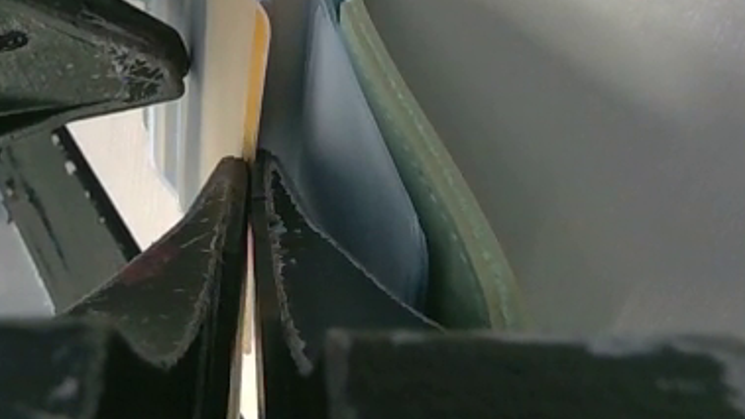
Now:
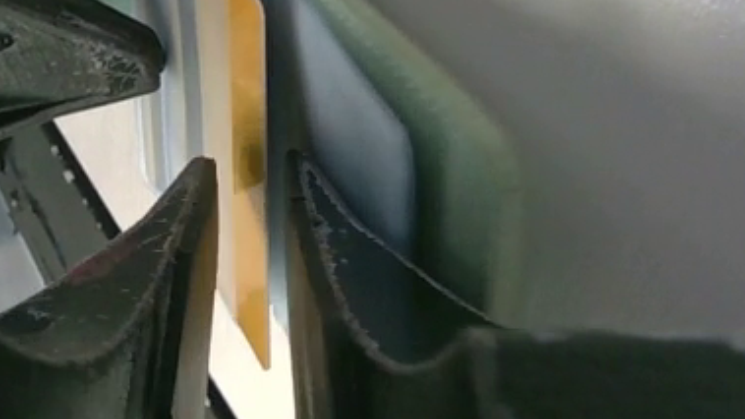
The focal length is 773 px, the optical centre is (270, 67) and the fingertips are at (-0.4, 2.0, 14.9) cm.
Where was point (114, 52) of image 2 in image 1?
[138, 55]
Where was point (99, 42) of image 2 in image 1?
[121, 44]
